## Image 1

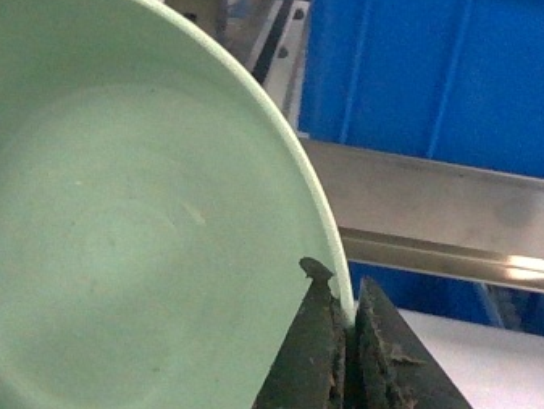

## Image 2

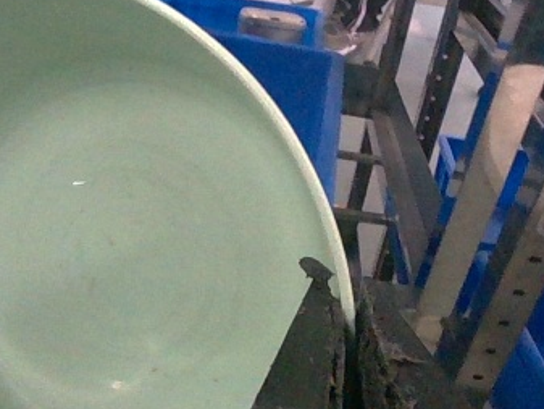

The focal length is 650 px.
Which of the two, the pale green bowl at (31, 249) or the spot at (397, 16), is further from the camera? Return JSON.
{"result": "spot at (397, 16)"}
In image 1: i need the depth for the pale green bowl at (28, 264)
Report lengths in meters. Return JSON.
{"result_m": 0.157}
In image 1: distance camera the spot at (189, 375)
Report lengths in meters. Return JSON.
{"result_m": 0.150}
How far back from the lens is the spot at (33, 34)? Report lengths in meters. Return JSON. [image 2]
{"result_m": 0.123}
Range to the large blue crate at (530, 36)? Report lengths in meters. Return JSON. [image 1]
{"result_m": 0.435}
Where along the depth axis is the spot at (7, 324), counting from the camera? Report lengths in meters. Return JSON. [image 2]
{"result_m": 0.159}
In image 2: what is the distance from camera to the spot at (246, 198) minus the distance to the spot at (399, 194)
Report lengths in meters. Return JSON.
{"result_m": -0.799}
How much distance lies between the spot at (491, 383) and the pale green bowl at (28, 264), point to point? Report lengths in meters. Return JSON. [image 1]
{"result_m": 0.498}
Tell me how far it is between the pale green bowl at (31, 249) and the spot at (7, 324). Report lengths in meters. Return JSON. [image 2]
{"result_m": 0.019}
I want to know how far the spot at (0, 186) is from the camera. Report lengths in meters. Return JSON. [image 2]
{"result_m": 0.153}
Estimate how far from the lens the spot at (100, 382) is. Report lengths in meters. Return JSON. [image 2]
{"result_m": 0.158}
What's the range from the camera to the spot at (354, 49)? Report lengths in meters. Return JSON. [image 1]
{"result_m": 0.456}
